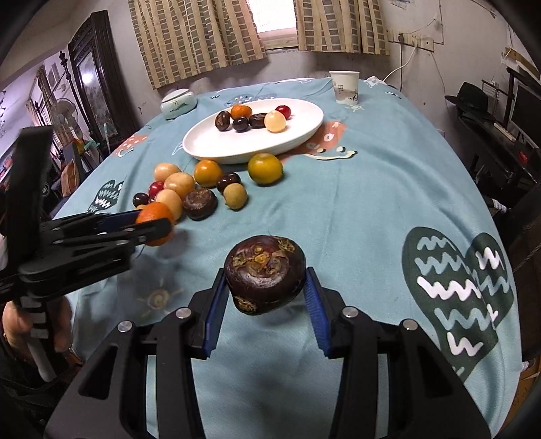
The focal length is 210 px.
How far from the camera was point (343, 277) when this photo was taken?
15.4cm

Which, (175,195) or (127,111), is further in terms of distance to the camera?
(127,111)

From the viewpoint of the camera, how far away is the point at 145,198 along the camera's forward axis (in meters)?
0.27

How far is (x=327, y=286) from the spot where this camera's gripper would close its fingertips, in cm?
5.3

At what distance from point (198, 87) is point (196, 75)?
0.319ft

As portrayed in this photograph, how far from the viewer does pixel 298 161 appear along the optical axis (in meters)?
0.27

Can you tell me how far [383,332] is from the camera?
0.211 feet

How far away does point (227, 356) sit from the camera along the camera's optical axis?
4.98 inches

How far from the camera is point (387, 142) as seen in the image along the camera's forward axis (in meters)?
0.23

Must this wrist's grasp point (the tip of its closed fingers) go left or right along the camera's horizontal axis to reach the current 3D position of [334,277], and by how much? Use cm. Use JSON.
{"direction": "right", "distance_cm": 5.2}

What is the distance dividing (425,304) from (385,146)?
0.20 metres

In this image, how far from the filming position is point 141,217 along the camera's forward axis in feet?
0.57

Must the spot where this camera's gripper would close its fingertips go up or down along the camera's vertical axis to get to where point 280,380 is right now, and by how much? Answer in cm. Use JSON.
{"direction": "down", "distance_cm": 7.1}

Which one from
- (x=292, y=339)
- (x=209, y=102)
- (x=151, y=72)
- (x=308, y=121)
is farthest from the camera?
(x=151, y=72)

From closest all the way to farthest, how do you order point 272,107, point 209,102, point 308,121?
point 308,121 → point 272,107 → point 209,102

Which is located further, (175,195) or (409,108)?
(409,108)

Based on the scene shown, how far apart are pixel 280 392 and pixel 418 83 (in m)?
1.38

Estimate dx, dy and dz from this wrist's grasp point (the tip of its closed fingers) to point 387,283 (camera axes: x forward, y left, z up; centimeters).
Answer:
(1.1, -9.4, -1.4)

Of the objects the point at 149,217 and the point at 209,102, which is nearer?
the point at 149,217

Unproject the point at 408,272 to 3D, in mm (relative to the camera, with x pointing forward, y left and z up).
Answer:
(141, -117, -43)

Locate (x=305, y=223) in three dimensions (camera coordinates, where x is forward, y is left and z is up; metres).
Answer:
(0.202, -0.037, -0.003)

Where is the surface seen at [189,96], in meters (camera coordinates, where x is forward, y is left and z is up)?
(0.606, 0.276, 0.440)

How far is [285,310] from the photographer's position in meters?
0.14

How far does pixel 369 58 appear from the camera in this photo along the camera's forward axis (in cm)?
77.5

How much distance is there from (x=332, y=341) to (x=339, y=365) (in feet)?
0.25

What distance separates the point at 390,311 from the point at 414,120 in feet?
1.19

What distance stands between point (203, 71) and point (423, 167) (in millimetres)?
1280
